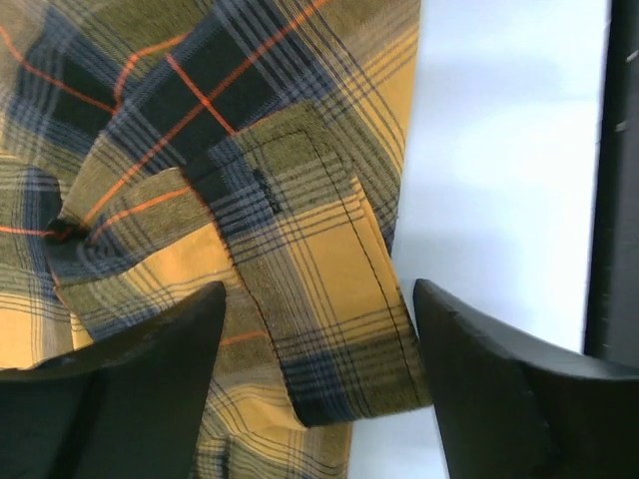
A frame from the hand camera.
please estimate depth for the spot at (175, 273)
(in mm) 168 mm
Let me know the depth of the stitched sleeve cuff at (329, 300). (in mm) 152 mm
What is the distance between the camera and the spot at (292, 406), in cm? 16.7 cm
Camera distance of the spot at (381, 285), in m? 0.146 m
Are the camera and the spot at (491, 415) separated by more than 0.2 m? no
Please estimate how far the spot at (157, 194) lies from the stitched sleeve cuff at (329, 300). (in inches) 3.3 in
